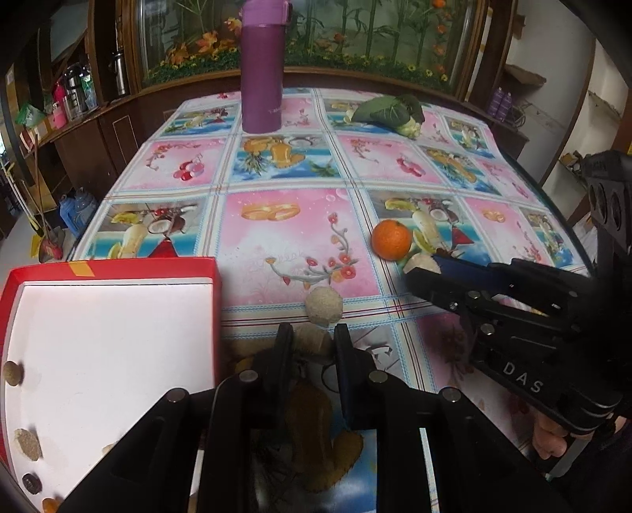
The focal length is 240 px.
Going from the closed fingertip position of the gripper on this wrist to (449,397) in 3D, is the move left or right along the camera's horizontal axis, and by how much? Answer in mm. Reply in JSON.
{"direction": "right", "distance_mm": 45}

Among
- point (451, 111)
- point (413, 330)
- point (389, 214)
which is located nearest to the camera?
point (413, 330)

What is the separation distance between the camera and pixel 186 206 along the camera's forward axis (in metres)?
0.218

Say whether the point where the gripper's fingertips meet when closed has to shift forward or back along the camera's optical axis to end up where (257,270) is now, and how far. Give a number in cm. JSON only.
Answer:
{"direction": "forward", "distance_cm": 5.1}

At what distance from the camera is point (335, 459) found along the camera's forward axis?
108mm

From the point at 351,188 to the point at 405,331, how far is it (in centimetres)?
16.1

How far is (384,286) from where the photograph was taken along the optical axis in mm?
183

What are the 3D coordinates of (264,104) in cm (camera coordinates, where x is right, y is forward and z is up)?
(-7.1, 28.9, 23.4)

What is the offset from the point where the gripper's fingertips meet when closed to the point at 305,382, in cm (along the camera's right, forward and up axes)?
(-0.4, 0.6, -3.5)

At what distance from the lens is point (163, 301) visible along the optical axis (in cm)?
14.9

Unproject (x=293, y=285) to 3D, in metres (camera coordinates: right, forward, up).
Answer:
(-0.015, 0.177, -0.013)

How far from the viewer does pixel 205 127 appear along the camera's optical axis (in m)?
0.333

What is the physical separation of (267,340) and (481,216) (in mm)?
291

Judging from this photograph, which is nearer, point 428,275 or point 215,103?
point 428,275

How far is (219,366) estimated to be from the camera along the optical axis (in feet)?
0.405

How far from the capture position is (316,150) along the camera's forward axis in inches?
11.74

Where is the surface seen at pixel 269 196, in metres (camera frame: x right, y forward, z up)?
(-0.044, 0.233, 0.071)

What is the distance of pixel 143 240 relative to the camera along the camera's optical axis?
0.614 ft

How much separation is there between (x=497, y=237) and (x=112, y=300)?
39.9 centimetres

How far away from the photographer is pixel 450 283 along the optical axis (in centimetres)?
11.8

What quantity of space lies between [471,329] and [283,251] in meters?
0.146

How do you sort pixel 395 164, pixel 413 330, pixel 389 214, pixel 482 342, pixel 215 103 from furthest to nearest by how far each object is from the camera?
pixel 215 103 → pixel 395 164 → pixel 389 214 → pixel 413 330 → pixel 482 342

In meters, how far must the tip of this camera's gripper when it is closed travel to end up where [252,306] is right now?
0.055

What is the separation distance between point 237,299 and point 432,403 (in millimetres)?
139

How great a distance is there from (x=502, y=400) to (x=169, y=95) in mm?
1471

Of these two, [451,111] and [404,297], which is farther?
[451,111]

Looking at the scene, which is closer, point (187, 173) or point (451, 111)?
point (187, 173)
